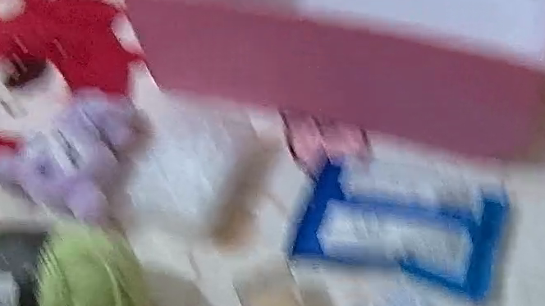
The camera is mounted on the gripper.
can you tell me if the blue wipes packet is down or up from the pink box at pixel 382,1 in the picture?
down
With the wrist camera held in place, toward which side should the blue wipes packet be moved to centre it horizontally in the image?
left
